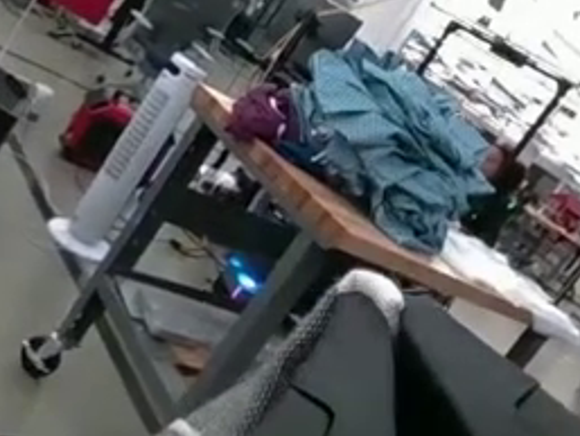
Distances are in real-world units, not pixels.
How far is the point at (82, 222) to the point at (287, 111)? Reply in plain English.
The distance is about 1.7 meters.
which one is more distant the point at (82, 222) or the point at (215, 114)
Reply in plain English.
The point at (82, 222) is the more distant one.
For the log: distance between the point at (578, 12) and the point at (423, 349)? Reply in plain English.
The distance is about 5.3 meters.
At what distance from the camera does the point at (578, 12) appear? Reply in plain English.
The depth is 4.8 meters.
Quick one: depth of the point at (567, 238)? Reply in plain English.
Roughly 5.2 meters from the viewpoint.
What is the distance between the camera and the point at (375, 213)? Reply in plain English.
1.8 meters, roughly.
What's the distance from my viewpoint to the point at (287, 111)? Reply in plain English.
1.9 meters, roughly.
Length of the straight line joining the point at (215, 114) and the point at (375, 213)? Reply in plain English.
0.5 meters
